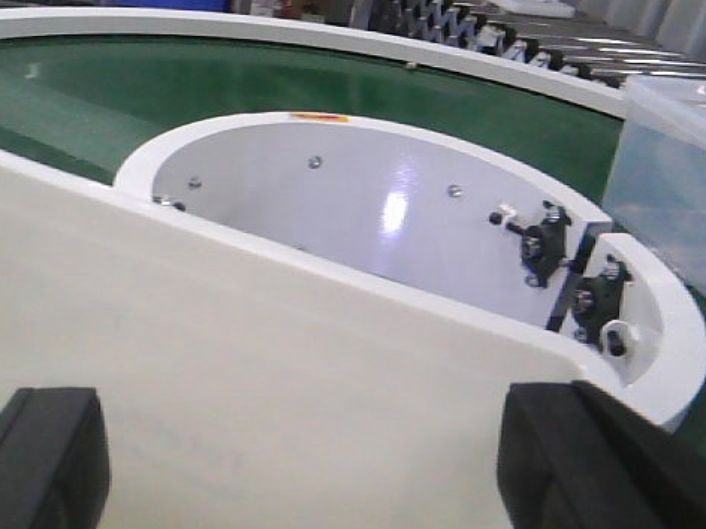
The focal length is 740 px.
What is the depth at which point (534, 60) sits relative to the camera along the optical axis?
2027 millimetres

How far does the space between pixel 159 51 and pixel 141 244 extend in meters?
1.078

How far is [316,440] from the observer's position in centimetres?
34.6

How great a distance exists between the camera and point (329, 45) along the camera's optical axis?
4.923 ft

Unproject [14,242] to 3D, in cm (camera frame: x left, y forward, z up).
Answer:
(16.7, 35.6, 1.1)

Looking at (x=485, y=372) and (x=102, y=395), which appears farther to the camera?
(x=102, y=395)

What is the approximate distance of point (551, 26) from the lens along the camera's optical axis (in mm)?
2310

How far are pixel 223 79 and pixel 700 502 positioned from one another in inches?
48.08

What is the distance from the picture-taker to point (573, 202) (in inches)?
36.35

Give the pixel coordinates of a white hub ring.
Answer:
[394,205]

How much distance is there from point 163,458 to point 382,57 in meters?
1.268

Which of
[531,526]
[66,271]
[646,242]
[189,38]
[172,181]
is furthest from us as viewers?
[189,38]

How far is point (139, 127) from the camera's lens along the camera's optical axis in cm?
99.0

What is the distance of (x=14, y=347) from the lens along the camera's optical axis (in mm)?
386

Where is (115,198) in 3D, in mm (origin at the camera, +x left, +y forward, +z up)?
(109, 334, 31)

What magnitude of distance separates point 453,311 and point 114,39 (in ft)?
3.953

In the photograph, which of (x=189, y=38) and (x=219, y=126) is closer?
(x=219, y=126)

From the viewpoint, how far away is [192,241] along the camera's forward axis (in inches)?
12.71
